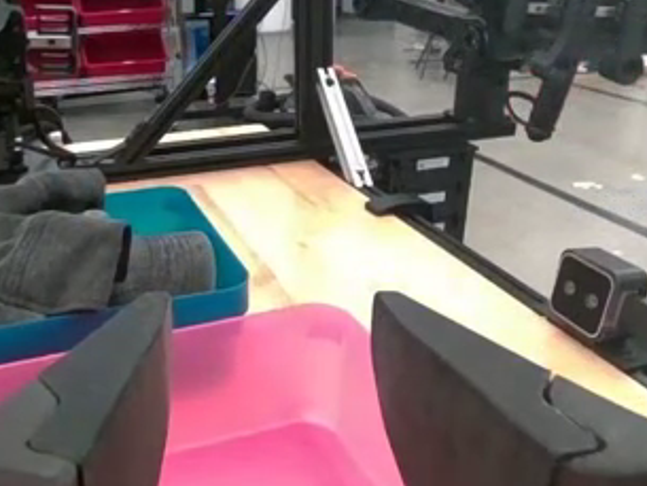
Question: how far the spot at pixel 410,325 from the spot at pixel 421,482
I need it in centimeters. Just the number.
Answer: 2.0

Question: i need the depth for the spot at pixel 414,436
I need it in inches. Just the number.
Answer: 3.7

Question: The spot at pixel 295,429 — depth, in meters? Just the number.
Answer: 0.389

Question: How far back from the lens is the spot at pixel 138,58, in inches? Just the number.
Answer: 181.1

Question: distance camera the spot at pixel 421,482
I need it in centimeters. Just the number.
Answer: 9.2

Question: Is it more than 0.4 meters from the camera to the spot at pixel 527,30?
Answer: Yes

